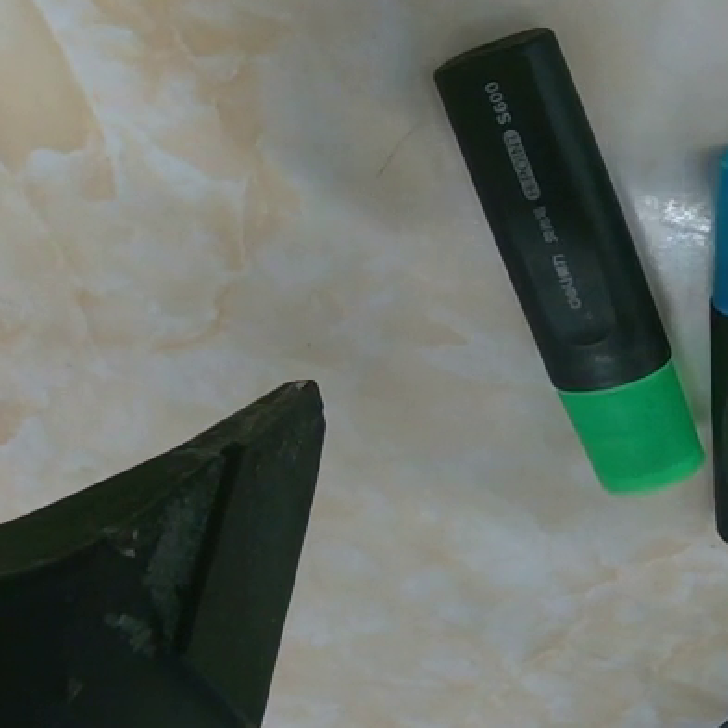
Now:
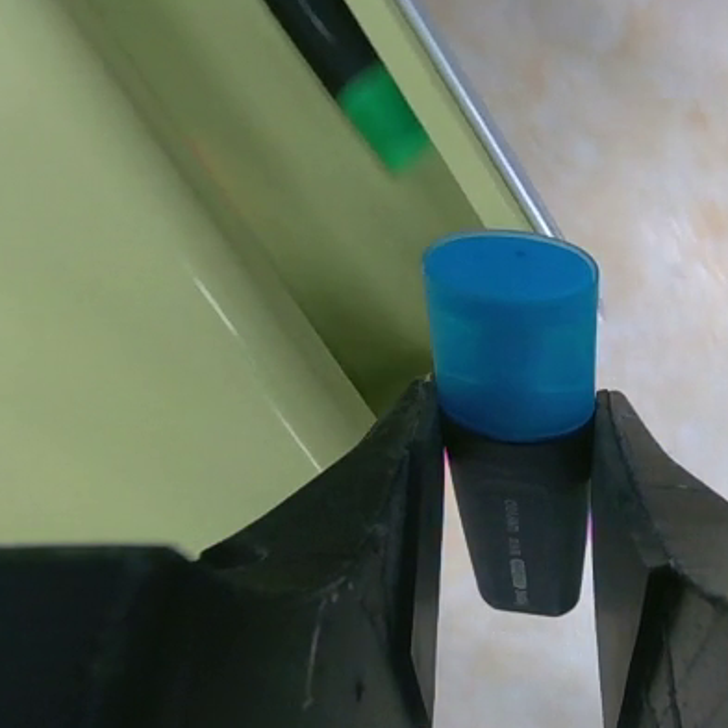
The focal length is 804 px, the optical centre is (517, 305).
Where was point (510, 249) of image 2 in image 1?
moved
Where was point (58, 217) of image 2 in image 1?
out of view
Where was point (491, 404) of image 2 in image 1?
moved
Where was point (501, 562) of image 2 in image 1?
moved
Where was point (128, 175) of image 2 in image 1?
out of view
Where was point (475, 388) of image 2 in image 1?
moved
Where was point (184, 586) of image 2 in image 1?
on the gripper
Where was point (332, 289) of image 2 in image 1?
out of view
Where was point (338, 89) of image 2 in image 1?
out of view
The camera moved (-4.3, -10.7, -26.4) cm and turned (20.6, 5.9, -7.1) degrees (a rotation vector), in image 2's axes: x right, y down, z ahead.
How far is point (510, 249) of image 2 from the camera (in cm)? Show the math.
In image 1: it moved, so can't triangulate
Depth by eye ≈ 11.7 cm
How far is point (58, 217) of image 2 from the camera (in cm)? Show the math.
In image 1: out of view, so can't triangulate
Depth by eye ≈ 22.1 cm
